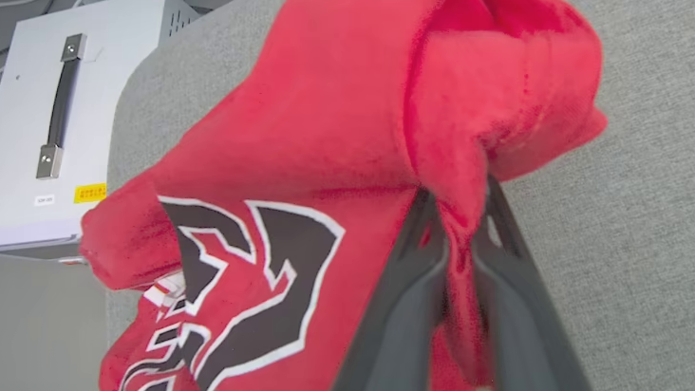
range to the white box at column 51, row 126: 65.1 cm
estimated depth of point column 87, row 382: 77.8 cm
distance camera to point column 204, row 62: 34.2 cm
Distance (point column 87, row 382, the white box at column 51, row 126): 38.5 cm
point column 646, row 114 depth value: 20.5 cm
